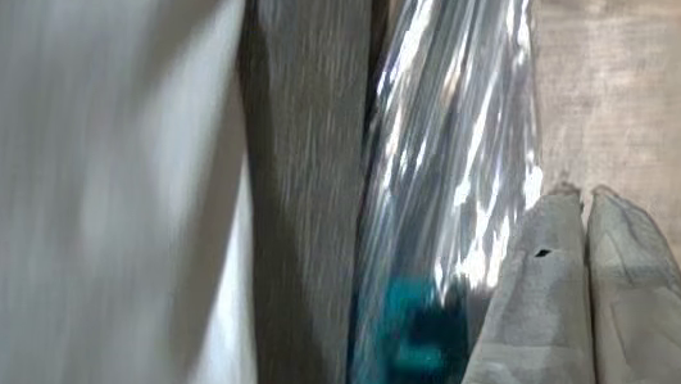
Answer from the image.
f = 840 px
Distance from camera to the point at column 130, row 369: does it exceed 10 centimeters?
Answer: Yes
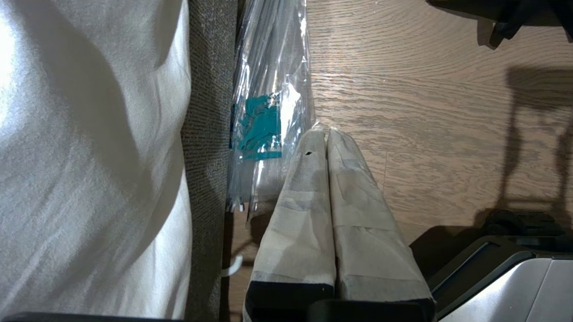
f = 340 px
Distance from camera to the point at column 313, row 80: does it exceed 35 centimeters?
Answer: Yes
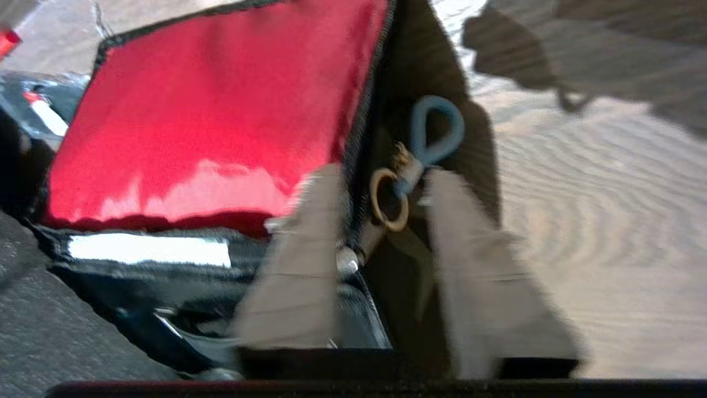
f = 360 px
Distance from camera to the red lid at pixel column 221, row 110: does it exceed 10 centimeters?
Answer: Yes
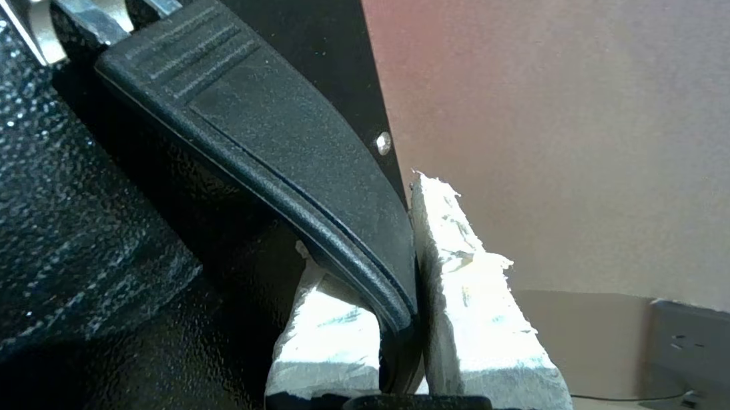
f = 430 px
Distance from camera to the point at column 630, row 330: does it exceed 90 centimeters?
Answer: No
